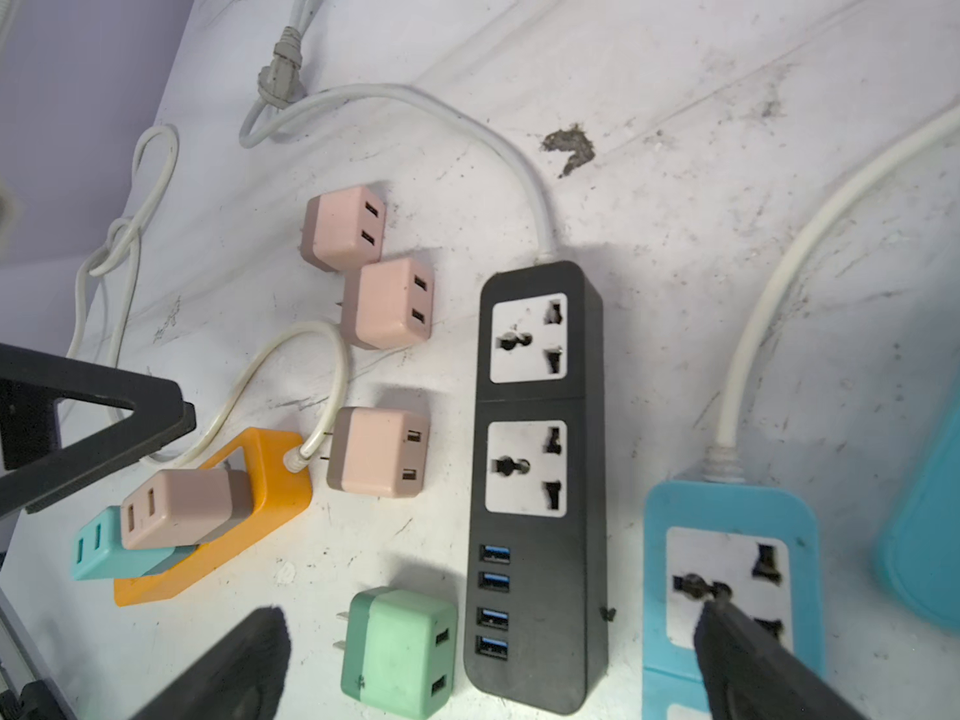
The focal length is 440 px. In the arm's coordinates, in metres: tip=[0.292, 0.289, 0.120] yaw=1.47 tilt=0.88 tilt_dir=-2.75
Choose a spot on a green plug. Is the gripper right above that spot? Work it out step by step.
Green plug: at (401, 625)
Going straight down, the gripper lands at: (582, 581)
Error right in the image: about -0.082 m
Error up in the image: about -0.021 m
Image right, in the arm's axes = (cos(yaw), sin(yaw)) = (cos(1.47), sin(1.47)) = (0.101, 0.995)
Image up, in the arm's axes = (-sin(yaw), cos(yaw)) = (-0.995, 0.101)
Move = error right * image right + error up * image up = -0.082 * (0.101, 0.995) + (-0.021) * (-0.995, 0.101) = (0.013, -0.084) m
Target = tip + move = (0.292, 0.289) + (0.013, -0.084) = (0.305, 0.205) m
Length of the move = sqrt(0.013^2 + (-0.084)^2) = 0.085 m
Lined up (within 0.02 m)? 0.085 >= 0.02, so no
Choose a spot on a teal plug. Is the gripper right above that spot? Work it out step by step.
Teal plug: at (98, 555)
Going straight down, the gripper lands at: (582, 581)
Error right in the image: about -0.236 m
Error up in the image: about 0.003 m
Image right, in the arm's axes = (cos(yaw), sin(yaw)) = (cos(1.47), sin(1.47)) = (0.101, 0.995)
Image up, in the arm's axes = (-sin(yaw), cos(yaw)) = (-0.995, 0.101)
Move = error right * image right + error up * image up = -0.236 * (0.101, 0.995) + 0.003 * (-0.995, 0.101) = (-0.027, -0.235) m
Target = tip + move = (0.292, 0.289) + (-0.027, -0.235) = (0.265, 0.054) m
Length of the move = sqrt((-0.027)^2 + (-0.235)^2) = 0.237 m
Lined up (within 0.02 m)? 0.237 >= 0.02, so no
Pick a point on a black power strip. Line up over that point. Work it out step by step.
Black power strip: at (535, 647)
Going straight down, the gripper lands at: (582, 581)
Error right in the image: about -0.018 m
Error up in the image: about -0.021 m
Image right, in the arm's axes = (cos(yaw), sin(yaw)) = (cos(1.47), sin(1.47)) = (0.101, 0.995)
Image up, in the arm's axes = (-sin(yaw), cos(yaw)) = (-0.995, 0.101)
Move = error right * image right + error up * image up = -0.018 * (0.101, 0.995) + (-0.021) * (-0.995, 0.101) = (0.019, -0.020) m
Target = tip + move = (0.292, 0.289) + (0.019, -0.020) = (0.311, 0.269) m
Length of the move = sqrt(0.019^2 + (-0.020)^2) = 0.028 m
Lined up already (within 0.02 m)? 0.028 >= 0.02, so no
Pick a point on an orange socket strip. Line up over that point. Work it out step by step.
Orange socket strip: at (280, 488)
Going straight down, the gripper lands at: (582, 581)
Error right in the image: about -0.176 m
Error up in the image: about 0.035 m
Image right, in the arm's axes = (cos(yaw), sin(yaw)) = (cos(1.47), sin(1.47)) = (0.101, 0.995)
Image up, in the arm's axes = (-sin(yaw), cos(yaw)) = (-0.995, 0.101)
Move = error right * image right + error up * image up = -0.176 * (0.101, 0.995) + 0.035 * (-0.995, 0.101) = (-0.053, -0.172) m
Target = tip + move = (0.292, 0.289) + (-0.053, -0.172) = (0.239, 0.117) m
Length of the move = sqrt((-0.053)^2 + (-0.172)^2) = 0.180 m
Lined up already (within 0.02 m)? 0.180 >= 0.02, so no
